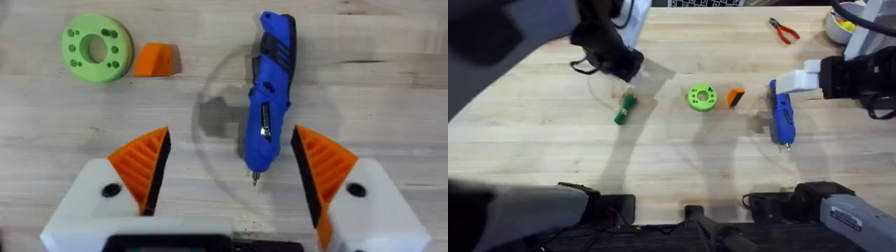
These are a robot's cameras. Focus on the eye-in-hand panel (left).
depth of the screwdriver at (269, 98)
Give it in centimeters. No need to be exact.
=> About 32 cm from the camera.
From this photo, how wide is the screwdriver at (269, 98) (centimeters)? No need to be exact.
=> That'd be about 5 cm.
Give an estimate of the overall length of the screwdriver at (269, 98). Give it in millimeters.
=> Around 199 mm, longest side.
